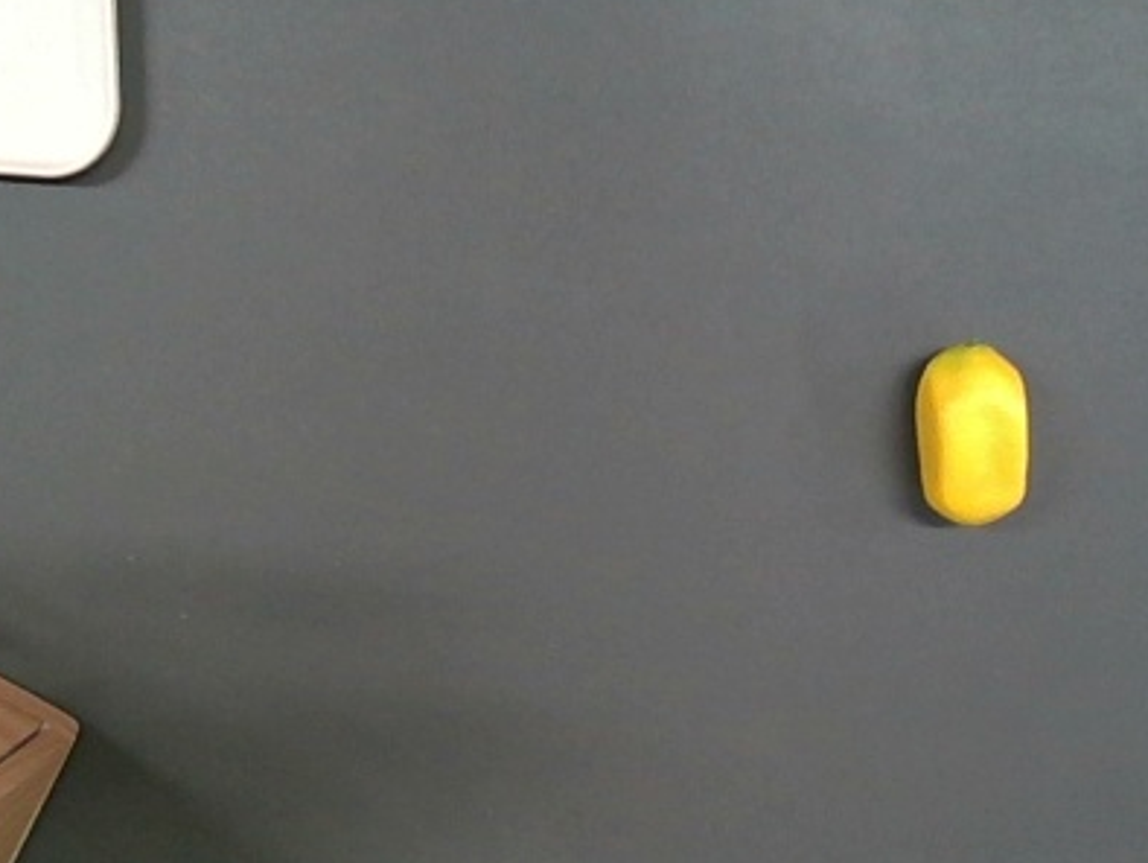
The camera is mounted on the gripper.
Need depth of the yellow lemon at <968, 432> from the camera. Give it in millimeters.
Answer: 491 millimeters
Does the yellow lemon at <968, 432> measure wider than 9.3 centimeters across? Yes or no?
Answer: No
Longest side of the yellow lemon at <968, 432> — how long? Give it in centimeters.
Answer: 8.1 centimeters
